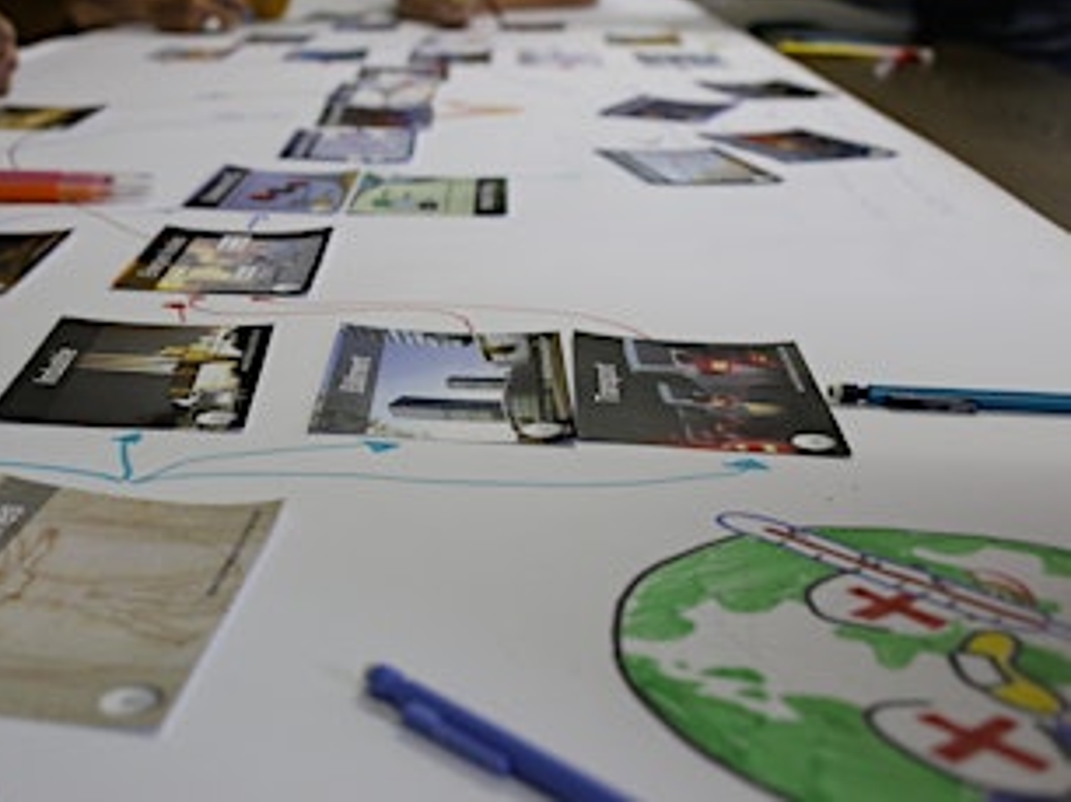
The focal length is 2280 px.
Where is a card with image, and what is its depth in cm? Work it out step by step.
Pixel: (799, 145)
Edges: (705, 134), (890, 155)
Span in pixels = √((890 - 705)² + (155 - 134)²) = 186 px
Physical span ≈ 11.5 cm
Depth = focal length · physical span / span in pixels = 2280 · 11.5 / 186 = 141.0 cm
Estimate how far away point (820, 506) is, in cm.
86.2
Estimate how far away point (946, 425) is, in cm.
92.8
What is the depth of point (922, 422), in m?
0.93
